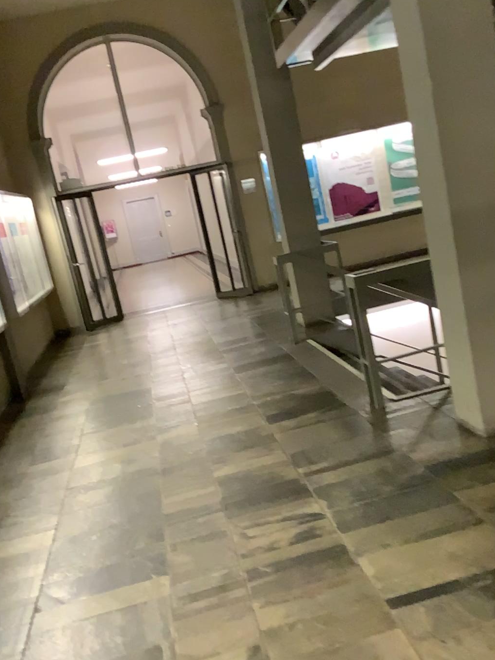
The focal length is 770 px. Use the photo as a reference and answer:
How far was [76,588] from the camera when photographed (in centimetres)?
338

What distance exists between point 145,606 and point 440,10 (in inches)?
120

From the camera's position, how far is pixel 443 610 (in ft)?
8.50

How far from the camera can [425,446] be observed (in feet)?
13.6

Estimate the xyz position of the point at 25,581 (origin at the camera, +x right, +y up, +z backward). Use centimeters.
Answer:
(-103, -117, -358)

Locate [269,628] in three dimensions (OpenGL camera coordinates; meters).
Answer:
(0.08, -1.07, -2.72)

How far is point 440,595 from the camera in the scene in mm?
2682

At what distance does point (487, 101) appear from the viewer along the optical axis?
3.78 meters

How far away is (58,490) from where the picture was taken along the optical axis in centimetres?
467

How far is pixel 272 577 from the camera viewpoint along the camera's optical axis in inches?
122

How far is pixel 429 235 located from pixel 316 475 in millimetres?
1405

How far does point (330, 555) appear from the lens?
3170 millimetres

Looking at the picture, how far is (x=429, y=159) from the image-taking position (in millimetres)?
3957

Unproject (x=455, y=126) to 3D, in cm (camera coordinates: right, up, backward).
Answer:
(104, 102, -386)
